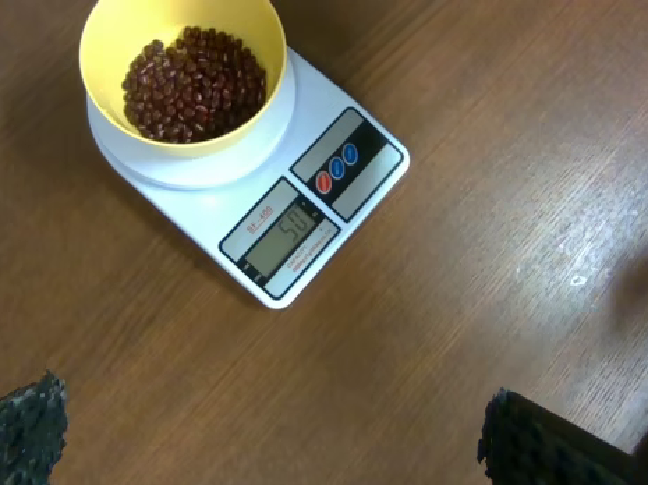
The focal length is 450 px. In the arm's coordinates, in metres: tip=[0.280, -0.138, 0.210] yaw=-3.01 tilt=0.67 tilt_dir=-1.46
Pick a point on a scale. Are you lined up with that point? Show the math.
Scale: pixel (271, 201)
Where the gripper would land if lowered vertically: (274, 370)
Error right in the picture ≈ -0.003 m
Error up in the picture ≈ 0.112 m
Picture right, in the arm's axes = (cos(yaw), sin(yaw)) = (cos(-3.01), sin(-3.01)) = (-0.991, -0.131)
Picture up, in the arm's axes = (-sin(yaw), cos(yaw)) = (0.131, -0.991)
Move = error right × picture right + error up × picture up = -0.003 × (-0.991, -0.131) + 0.112 × (0.131, -0.991) = (0.018, -0.111) m
Target = tip + move = (0.280, -0.138) + (0.018, -0.111) = (0.298, -0.249) m
Distance to move = √(0.018² + (-0.111)²) = 0.112 m
Lined up (within 0.02 m)? 0.112 ≥ 0.02, so no
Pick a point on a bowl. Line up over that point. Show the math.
Bowl: pixel (128, 22)
Where the gripper would land if lowered vertically: (274, 370)
Error right in the picture ≈ -0.095 m
Error up in the picture ≈ 0.214 m
Picture right, in the arm's axes = (cos(yaw), sin(yaw)) = (cos(-3.01), sin(-3.01)) = (-0.991, -0.131)
Picture up, in the arm's axes = (-sin(yaw), cos(yaw)) = (0.131, -0.991)
Move = error right × picture right + error up × picture up = -0.095 × (-0.991, -0.131) + 0.214 × (0.131, -0.991) = (0.122, -0.200) m
Target = tip + move = (0.280, -0.138) + (0.122, -0.200) = (0.402, -0.338) m
Distance to move = √(0.122² + (-0.200)²) = 0.234 m
Lined up to begin with (within 0.02 m)? 0.234 ≥ 0.02, so no
